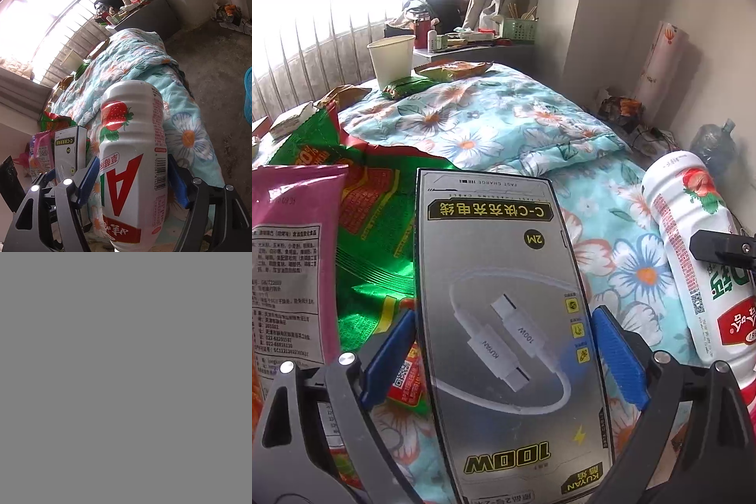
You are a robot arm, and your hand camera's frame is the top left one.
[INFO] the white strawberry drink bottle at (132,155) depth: 0.080m
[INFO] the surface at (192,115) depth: 0.130m
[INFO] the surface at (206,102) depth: 0.551m
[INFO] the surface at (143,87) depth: 0.097m
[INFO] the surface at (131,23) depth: 0.717m
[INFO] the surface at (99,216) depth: 0.149m
